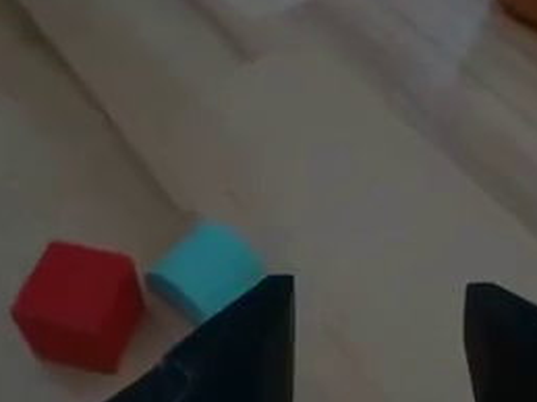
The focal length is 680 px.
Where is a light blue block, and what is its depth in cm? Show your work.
Position in the image: (208, 270)
Opposite edges: (175, 305), (241, 239)
Size in pixels = sqrt((241 - 175)**2 + (305 - 239)**2) = 93 px
True size ~ 3.3 cm
Depth = focal length * true size / size in pixels = 680 * 3.3 / 93 = 24.1 cm
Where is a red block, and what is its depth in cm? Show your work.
Position in the image: (79, 297)
Opposite edges: (19, 292), (138, 319)
Size in pixels = sqrt((138 - 19)**2 + (319 - 292)**2) = 122 px
True size ~ 4.0 cm
Depth = focal length * true size / size in pixels = 680 * 4.0 / 122 = 22.3 cm
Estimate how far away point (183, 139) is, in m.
0.305
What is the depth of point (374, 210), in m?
0.284
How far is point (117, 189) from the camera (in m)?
0.284
